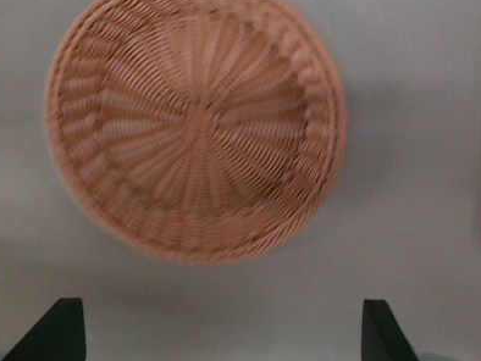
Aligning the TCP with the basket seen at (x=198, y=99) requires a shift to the left.
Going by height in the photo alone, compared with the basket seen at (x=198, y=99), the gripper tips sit lower.
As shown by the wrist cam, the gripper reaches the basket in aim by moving up.
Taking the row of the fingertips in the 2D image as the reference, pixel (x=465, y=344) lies below it.
